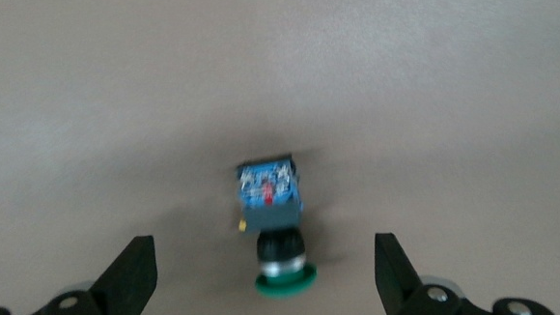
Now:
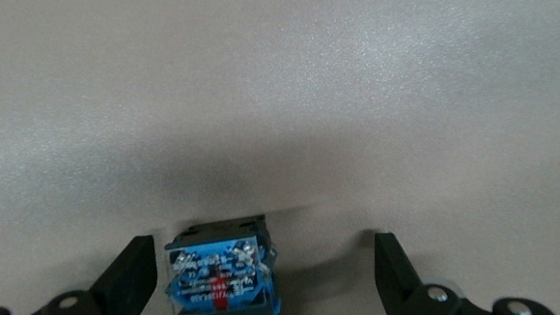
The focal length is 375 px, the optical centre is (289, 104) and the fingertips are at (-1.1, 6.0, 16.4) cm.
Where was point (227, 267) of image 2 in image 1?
[272, 180]
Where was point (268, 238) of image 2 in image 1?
[295, 166]
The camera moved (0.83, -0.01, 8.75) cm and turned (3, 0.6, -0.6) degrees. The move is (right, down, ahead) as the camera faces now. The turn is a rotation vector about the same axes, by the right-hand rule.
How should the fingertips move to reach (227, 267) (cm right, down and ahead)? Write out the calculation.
In image 1: (272, 180)
Lens distortion: small
Corrected for the turn = (272, 180) rotated by (-3, -0.6, 0.6) degrees = (267, 201)
Disparity in y = 201 - 267 = -66 px
Pixels from centre = 201 - 104 = 97 px
Depth = (focal length * move down - pixels from centre * move ahead) / disparity = (375 * (-0.01) - 97 * 8.75) / (-66) = (-3.75 - 848.75) / (-66) = -852.5 / (-66) = 12.9 cm
Right of the camera = (x - centre x) * depth / focal length = (227 - 289) * 12.9 / 375 = -2.1 cm
Down from the camera = (y - centre y) * depth / focal length = (267 - 104) * 12.9 / 375 = 5.6 cm
Offset = (right, down, depth) - fingertips = (-2.1, 5.6, 12.9) - (-1.1, 6.0, 16.4) = (-1.0, -0.4, -3.5) cm
Between the fingers? maybe
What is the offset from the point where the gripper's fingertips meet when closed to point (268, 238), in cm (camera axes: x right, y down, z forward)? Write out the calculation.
In image 1: (295, 166)
Lens distortion: small
Corrected for the turn = (295, 166) rotated by (-3, -0.6, 0.6) degrees = (290, 186)
Disparity in y = 186 - 238 = -52 px
Pixels from centre = 186 - 104 = 82 px
Depth = (focal length * move down - pixels from centre * move ahead) / disparity = (375 * (-0.01) - 82 * 8.75) / (-52) = (-3.75 - 717.5) / (-52) = -721.25 / (-52) = 13.9 cm
Right of the camera = (x - centre x) * depth / focal length = (268 - 289) * 13.9 / 375 = -0.8 cm
Down from the camera = (y - centre y) * depth / focal length = (238 - 104) * 13.9 / 375 = 5.0 cm
Offset = (right, down, depth) - fingertips = (-0.8, 5.0, 13.9) - (-1.1, 6.0, 16.4) = (0.3, -1.0, -2.5) cm
Between the fingers? maybe
